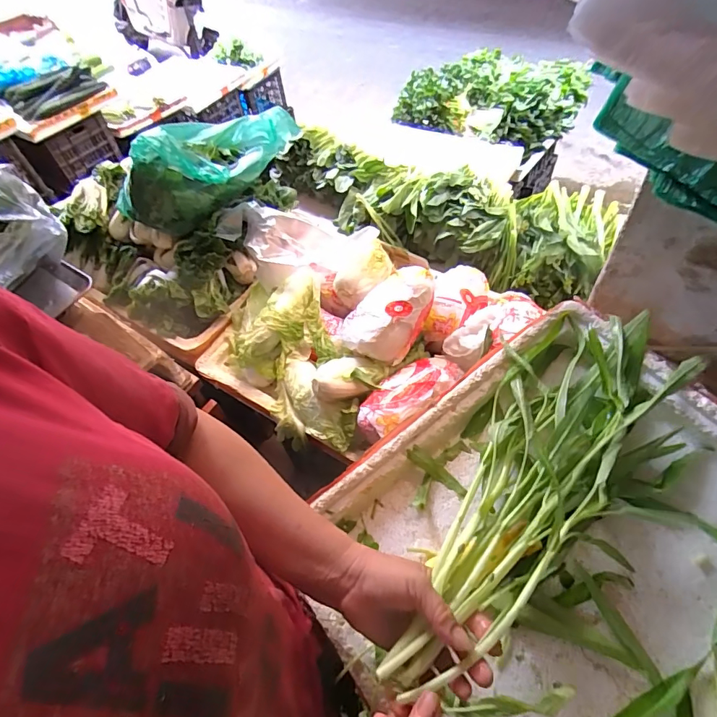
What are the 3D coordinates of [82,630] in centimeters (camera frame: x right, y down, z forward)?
(-10.2, 10.1, 16.8)

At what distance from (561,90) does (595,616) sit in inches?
82.95

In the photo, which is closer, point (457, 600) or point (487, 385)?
point (457, 600)

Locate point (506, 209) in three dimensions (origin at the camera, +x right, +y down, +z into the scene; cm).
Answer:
(34.9, -35.0, 106.9)

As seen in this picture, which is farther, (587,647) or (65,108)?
(65,108)

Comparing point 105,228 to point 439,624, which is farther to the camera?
point 105,228

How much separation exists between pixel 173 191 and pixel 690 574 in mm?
899

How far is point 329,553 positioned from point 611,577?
0.898 ft

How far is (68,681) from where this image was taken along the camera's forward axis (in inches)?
6.28

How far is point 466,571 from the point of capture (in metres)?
0.389

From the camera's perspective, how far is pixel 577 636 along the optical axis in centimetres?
41.0

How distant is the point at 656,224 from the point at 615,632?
41.3 cm

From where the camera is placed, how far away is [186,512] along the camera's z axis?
0.702 feet

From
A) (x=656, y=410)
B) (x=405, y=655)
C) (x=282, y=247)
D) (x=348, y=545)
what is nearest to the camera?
(x=405, y=655)

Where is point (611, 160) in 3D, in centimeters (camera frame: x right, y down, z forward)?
(135.2, -105.8, 242.5)

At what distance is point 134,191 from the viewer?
2.684 feet

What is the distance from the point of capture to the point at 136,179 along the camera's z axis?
31.56 inches

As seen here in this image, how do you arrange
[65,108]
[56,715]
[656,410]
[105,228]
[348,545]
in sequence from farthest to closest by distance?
1. [65,108]
2. [105,228]
3. [656,410]
4. [348,545]
5. [56,715]

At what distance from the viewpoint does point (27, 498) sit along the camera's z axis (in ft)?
0.584

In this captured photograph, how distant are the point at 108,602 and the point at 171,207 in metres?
0.782

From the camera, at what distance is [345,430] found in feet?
2.412

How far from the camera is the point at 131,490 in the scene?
0.204 meters

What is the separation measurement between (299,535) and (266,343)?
46.6cm
